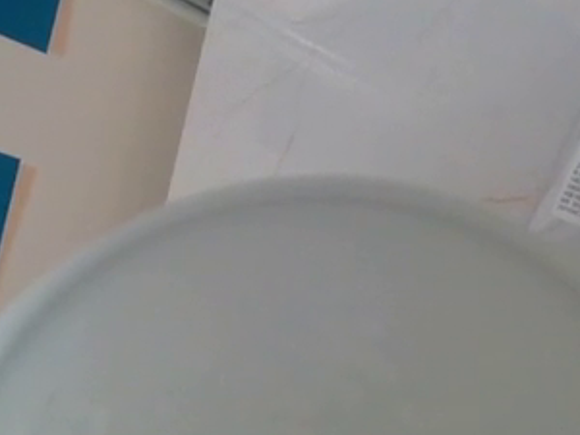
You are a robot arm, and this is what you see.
The depth of pixel x=55, y=111 is 30.2 inches.
Pixel x=428, y=161 is at a depth of 18.2 inches.
The 3D distance between pixel x=126, y=84 and pixel x=428, y=161 comes to 17.5 inches.
Measured point to point, pixel x=476, y=238 and pixel x=526, y=244 are 0.2 inches apart.
Looking at pixel x=476, y=238 and pixel x=540, y=192, the one further back is pixel x=540, y=192.
